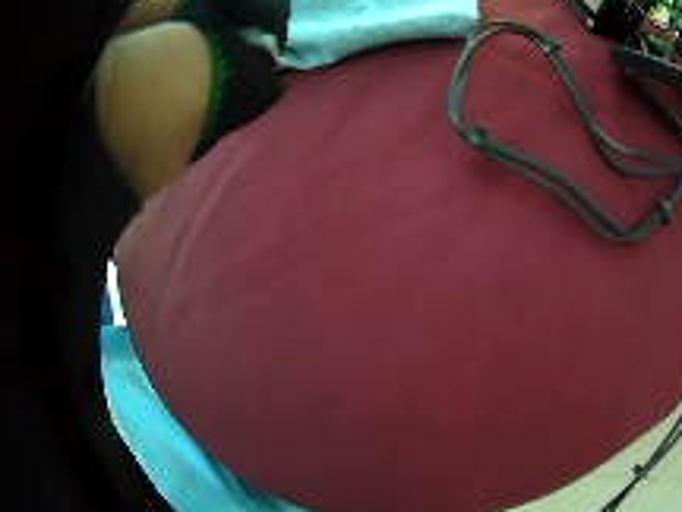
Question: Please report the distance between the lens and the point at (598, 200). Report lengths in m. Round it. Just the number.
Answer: 0.08

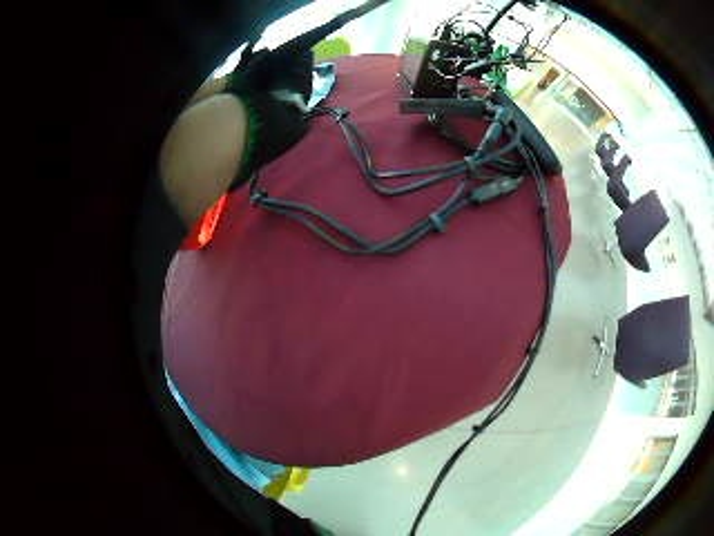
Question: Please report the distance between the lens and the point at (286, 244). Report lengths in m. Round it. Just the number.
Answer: 0.11

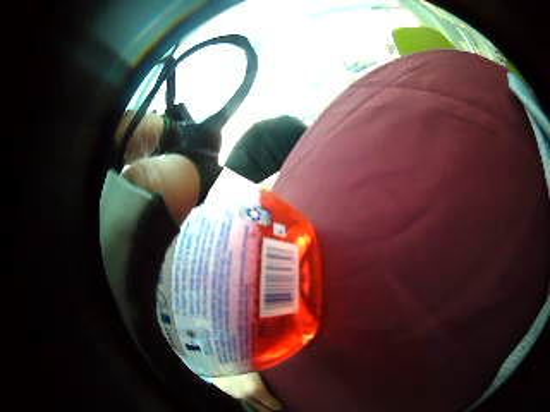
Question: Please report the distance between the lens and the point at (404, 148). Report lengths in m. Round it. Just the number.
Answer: 0.07

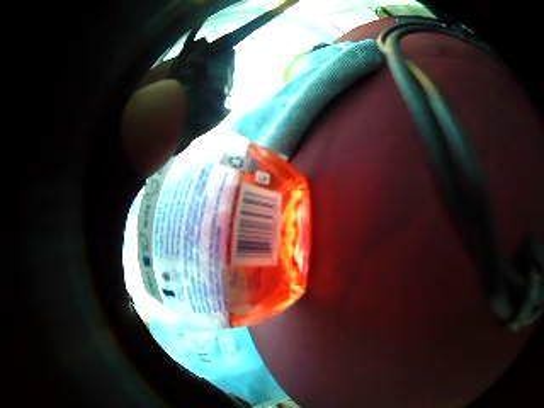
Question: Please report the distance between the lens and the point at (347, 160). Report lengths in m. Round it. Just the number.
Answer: 0.07

